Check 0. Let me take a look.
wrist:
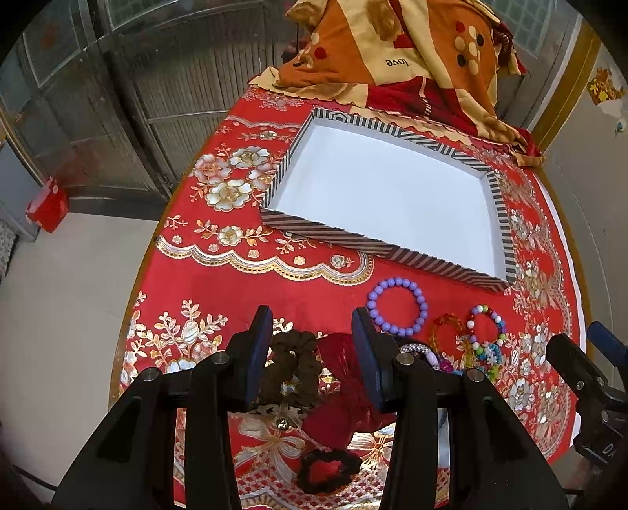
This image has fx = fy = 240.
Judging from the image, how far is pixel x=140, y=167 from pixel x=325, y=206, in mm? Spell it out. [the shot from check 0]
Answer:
One thousand one hundred ninety-six millimetres
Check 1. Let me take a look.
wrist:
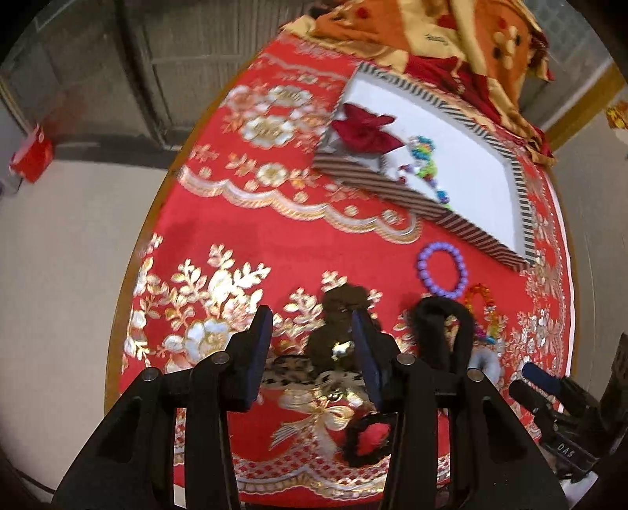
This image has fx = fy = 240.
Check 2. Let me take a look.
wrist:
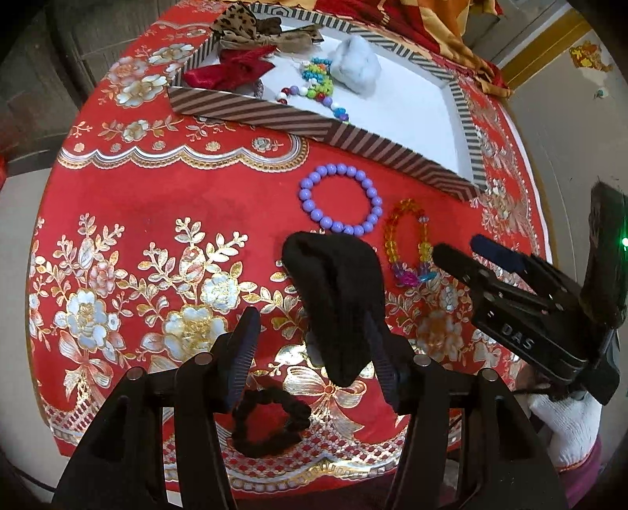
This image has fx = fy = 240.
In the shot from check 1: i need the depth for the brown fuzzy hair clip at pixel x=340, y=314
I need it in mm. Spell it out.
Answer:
One hundred ninety millimetres
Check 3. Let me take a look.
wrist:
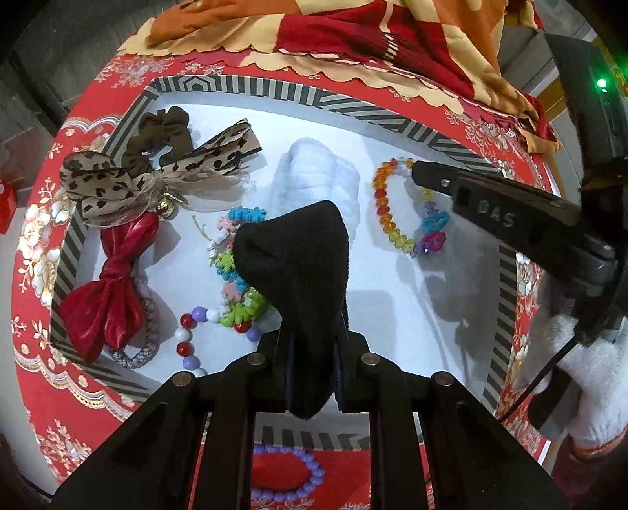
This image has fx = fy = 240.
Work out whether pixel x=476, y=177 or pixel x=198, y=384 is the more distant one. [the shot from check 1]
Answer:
Pixel x=476, y=177
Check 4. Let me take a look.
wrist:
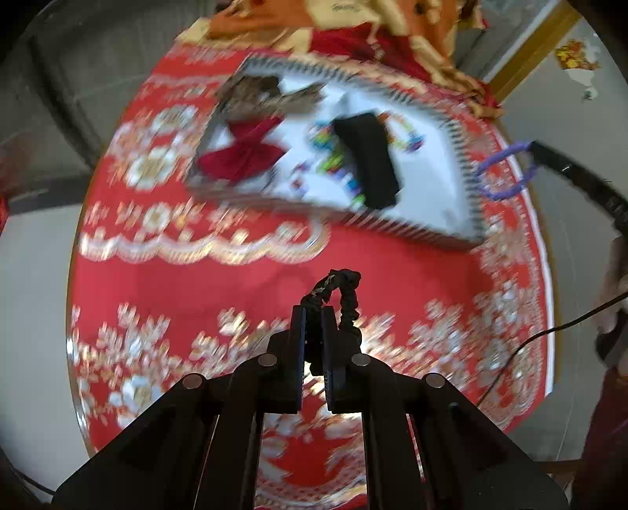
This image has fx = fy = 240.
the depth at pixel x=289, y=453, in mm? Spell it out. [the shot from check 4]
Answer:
One hundred sixty-eight millimetres
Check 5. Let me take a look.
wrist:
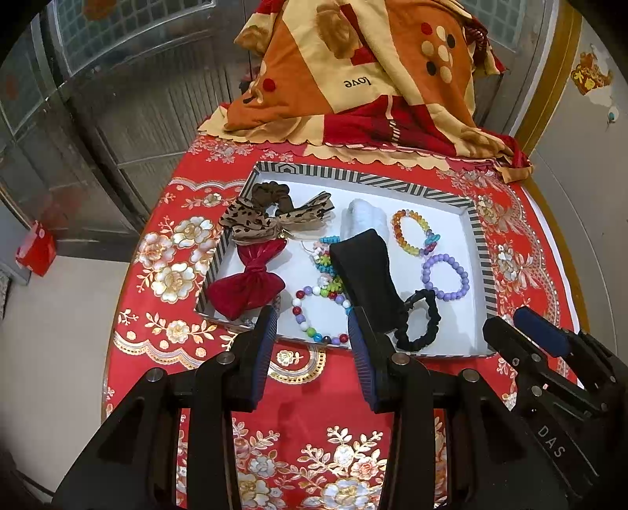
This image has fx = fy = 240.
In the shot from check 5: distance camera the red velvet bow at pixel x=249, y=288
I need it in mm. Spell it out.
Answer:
Two hundred thirty-four millimetres
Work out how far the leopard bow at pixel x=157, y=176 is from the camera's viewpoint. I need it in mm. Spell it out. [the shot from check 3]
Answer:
One hundred thirty-one millimetres
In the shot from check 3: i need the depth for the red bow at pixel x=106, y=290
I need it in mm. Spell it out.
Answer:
One hundred four millimetres
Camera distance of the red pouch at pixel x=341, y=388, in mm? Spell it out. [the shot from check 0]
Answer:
One hundred eighty-seven millimetres
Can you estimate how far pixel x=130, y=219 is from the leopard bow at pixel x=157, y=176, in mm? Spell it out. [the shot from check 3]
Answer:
Thirty-four millimetres
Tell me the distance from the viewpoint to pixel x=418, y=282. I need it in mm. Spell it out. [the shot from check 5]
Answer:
Two hundred seventy-three millimetres
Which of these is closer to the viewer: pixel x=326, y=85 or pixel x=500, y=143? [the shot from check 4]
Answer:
Pixel x=326, y=85
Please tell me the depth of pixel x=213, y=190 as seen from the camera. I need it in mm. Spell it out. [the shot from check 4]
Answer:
One hundred eighty-eight millimetres
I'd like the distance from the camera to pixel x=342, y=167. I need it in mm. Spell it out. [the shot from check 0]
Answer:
Three hundred twenty-nine millimetres
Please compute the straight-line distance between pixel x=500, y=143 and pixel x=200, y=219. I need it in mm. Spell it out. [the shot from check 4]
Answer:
Six hundred thirty-eight millimetres
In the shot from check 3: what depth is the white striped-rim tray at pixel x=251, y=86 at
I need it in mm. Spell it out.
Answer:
One hundred fifty millimetres
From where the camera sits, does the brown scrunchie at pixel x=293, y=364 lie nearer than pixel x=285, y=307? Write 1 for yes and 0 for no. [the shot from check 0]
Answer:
1
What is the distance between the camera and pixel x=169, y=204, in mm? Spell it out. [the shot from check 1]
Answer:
One hundred ninety-six millimetres
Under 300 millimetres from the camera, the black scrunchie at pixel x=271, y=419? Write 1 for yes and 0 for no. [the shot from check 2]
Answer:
1
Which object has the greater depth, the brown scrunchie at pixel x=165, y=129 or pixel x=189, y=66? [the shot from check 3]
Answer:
Pixel x=189, y=66
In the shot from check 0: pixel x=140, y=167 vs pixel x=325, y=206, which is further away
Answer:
Pixel x=140, y=167
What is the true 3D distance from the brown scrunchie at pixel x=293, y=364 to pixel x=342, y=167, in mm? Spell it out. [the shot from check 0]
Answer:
Two hundred sixty-six millimetres
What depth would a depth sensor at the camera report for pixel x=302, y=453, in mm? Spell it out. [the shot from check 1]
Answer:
One hundred sixty-four millimetres
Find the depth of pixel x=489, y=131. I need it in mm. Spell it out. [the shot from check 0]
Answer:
Four hundred five millimetres
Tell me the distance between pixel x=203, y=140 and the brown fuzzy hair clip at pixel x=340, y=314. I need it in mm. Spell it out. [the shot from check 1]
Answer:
Two hundred twenty-one millimetres
